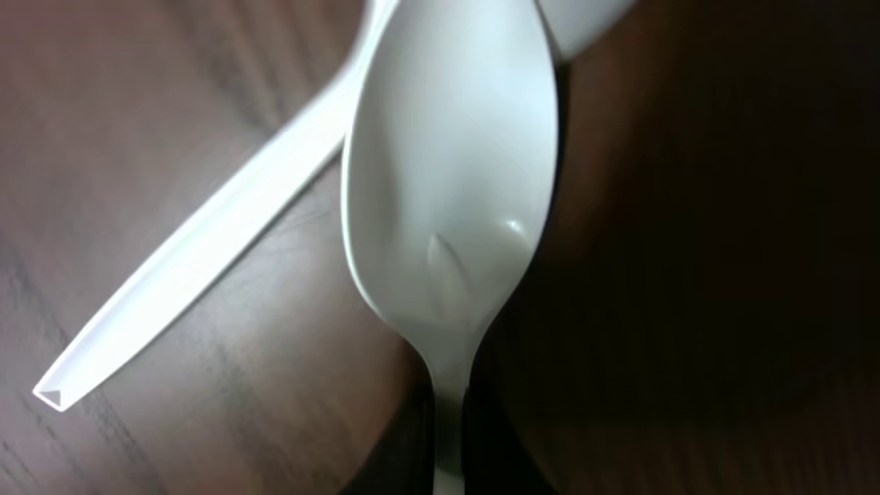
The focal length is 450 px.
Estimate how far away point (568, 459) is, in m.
0.103
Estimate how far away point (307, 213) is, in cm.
8.6
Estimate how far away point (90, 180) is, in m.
0.086
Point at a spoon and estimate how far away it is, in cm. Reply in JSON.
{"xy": [450, 145], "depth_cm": 8.0}
